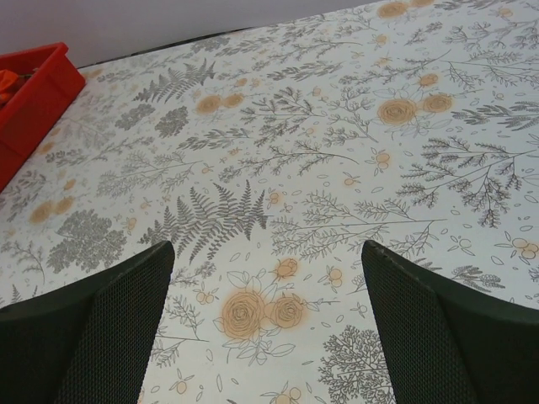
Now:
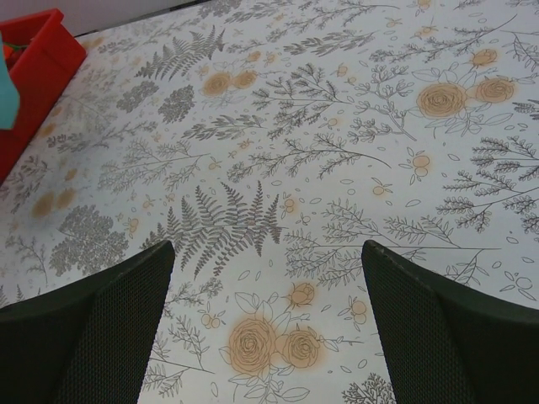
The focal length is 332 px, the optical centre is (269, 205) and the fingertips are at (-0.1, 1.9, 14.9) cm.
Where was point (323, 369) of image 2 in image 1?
[306, 327]
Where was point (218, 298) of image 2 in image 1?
[212, 278]
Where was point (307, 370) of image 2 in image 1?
[293, 329]
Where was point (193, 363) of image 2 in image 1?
[189, 335]
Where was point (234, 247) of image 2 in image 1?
[225, 235]
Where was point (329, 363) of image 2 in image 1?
[311, 321]
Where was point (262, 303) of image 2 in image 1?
[251, 278]
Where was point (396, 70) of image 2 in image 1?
[360, 90]
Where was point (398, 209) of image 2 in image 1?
[365, 194]
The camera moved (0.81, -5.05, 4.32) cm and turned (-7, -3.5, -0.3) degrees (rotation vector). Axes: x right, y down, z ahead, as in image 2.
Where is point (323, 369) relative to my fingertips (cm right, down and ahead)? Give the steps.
In image 1: (306, 327)
Lens distortion: small
Corrected for the turn = (306, 327) rotated by (7, 3.5, 0.3) degrees = (324, 284)
Shift in y = 284 - 369 = -85 px
Pixels from centre = 284 - 205 = 79 px
Depth = (focal length * move down - pixels from centre * move ahead) / shift = (332 * (-5.05) - 79 * 4.32) / (-85) = (-1676.6 - 341.28) / (-85) = -2017.88 / (-85) = 23.7 cm
Right of the camera = (x - centre x) * depth / focal length = (323 - 269) * 23.7 / 332 = 3.9 cm
Down from the camera = (y - centre y) * depth / focal length = (369 - 205) * 23.7 / 332 = 11.7 cm
From the fingertips = (right, down, depth) - fingertips = (3.9, 11.7, 23.7) - (-0.1, 1.9, 14.9) = (4.0, 9.8, 8.8) cm
Would the fingertips close on that exact spot? no
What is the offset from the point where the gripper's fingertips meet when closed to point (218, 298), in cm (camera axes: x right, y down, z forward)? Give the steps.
In image 1: (212, 278)
Lens distortion: small
Corrected for the turn = (212, 278) rotated by (7, 3.5, 0.3) degrees = (233, 236)
Shift in y = 236 - 298 = -62 px
Pixels from centre = 236 - 205 = 31 px
Depth = (focal length * move down - pixels from centre * move ahead) / shift = (332 * (-5.05) - 31 * 4.32) / (-62) = (-1676.6 - 133.92) / (-62) = -1810.52 / (-62) = 29.2 cm
Right of the camera = (x - centre x) * depth / focal length = (218 - 269) * 29.2 / 332 = -4.5 cm
Down from the camera = (y - centre y) * depth / focal length = (298 - 205) * 29.2 / 332 = 8.2 cm
From the fingertips = (right, down, depth) - fingertips = (-4.5, 8.2, 29.2) - (-0.1, 1.9, 14.9) = (-4.4, 6.3, 14.3) cm
Would the fingertips close on that exact spot? no
